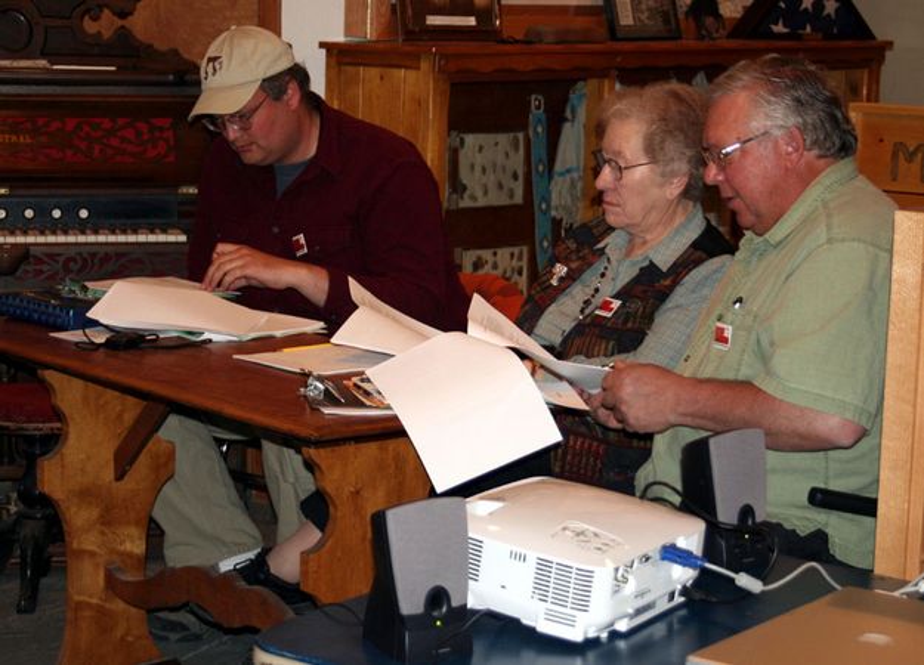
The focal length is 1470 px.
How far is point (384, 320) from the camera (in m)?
2.490
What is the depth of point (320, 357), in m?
2.602
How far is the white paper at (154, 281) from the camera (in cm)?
305.8
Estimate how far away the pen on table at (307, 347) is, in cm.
272.9
